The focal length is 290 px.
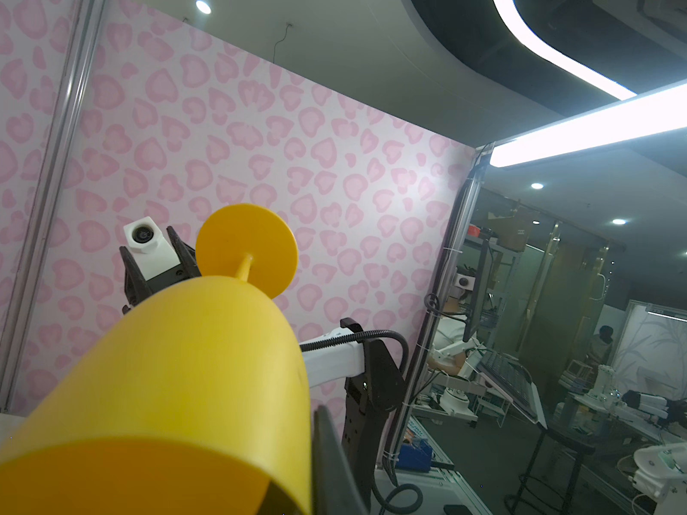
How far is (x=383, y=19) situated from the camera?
6.485 ft

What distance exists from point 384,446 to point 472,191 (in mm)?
750

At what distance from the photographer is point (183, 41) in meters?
0.642

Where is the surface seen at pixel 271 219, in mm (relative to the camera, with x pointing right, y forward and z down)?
(-47, 177, -22)

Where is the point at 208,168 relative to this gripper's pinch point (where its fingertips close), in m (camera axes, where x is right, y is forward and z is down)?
(-0.333, 0.599, -0.261)

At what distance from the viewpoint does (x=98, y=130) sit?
0.604 meters

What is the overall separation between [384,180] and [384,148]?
0.268ft

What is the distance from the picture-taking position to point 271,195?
2.459 ft

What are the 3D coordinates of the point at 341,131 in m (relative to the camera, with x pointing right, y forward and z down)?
(-0.011, 0.791, -0.321)

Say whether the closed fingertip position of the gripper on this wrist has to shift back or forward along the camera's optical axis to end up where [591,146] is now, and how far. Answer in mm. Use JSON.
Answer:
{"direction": "forward", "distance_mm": 491}

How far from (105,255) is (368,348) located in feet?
2.181

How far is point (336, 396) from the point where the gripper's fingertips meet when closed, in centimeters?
83.0

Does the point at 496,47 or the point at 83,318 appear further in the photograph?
the point at 496,47

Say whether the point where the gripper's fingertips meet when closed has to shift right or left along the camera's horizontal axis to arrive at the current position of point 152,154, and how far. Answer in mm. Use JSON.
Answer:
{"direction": "left", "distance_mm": 453}

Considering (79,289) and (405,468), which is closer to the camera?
(79,289)

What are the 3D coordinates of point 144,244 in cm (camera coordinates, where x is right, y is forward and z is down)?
(-22.8, 30.3, -1.4)

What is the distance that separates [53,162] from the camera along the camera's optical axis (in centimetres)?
56.2

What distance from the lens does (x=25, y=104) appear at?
1.588 ft

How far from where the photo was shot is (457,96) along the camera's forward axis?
8.523 ft

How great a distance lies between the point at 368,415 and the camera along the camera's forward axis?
1.443ft

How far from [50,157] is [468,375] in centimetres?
121.8

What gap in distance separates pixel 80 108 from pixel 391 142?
0.765m

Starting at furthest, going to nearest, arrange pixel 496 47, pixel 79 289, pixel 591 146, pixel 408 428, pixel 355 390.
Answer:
pixel 496 47
pixel 408 428
pixel 79 289
pixel 591 146
pixel 355 390

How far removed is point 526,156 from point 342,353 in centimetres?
60.4

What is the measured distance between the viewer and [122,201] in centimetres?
63.6

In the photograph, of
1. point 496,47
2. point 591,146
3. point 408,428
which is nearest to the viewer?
point 591,146

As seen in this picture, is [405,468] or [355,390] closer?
[355,390]
